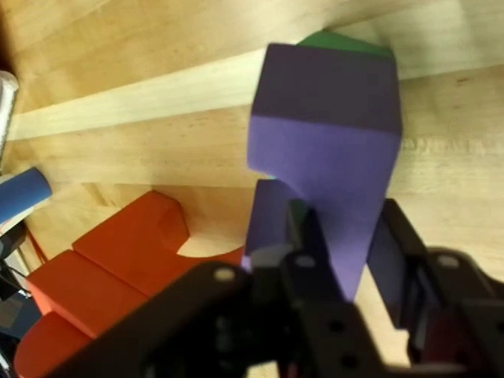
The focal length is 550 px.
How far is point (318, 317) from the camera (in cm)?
9.7
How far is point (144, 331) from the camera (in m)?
0.099
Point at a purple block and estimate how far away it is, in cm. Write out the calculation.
Location: (324, 116)
Edge pixels: (248, 146), (387, 183)
Apparent size = sqrt((387 - 248)**2 + (183 - 146)**2) = 144 px
True size ~ 4.0 cm
Depth = focal length * true size / apparent size = 550 * 4.0 / 144 = 15.3 cm
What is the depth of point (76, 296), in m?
0.338
